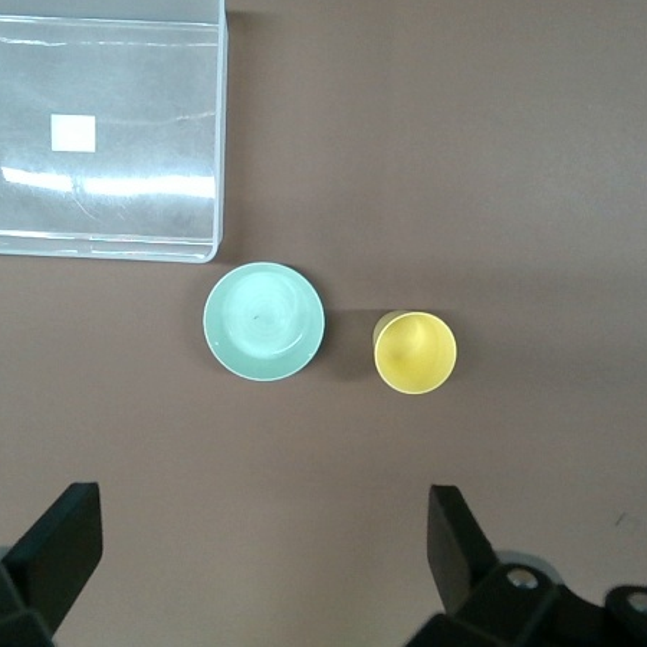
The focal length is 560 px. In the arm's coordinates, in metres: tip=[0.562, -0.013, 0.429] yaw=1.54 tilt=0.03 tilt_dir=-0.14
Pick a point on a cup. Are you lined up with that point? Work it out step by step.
Cup: at (414, 344)
Where the gripper would land: (291, 320)
Offset right in the image ~ 0.129 m
Offset up in the image ~ -0.027 m
Image right, in the arm's axes = (cos(yaw), sin(yaw)) = (cos(1.54), sin(1.54)) = (0.031, 1.000)
Image up, in the arm's axes = (-sin(yaw), cos(yaw)) = (-1.000, 0.031)
Move = offset right * image right + offset up * image up = 0.129 * (0.031, 1.000) + (-0.027) * (-1.000, 0.031) = (0.031, 0.128) m
Target = tip + move = (0.562, -0.013) + (0.031, 0.128) = (0.593, 0.115) m
Distance to move = sqrt(0.031**2 + 0.128**2) = 0.132 m
Lined up (within 0.02 m)? 0.132 >= 0.02, so no
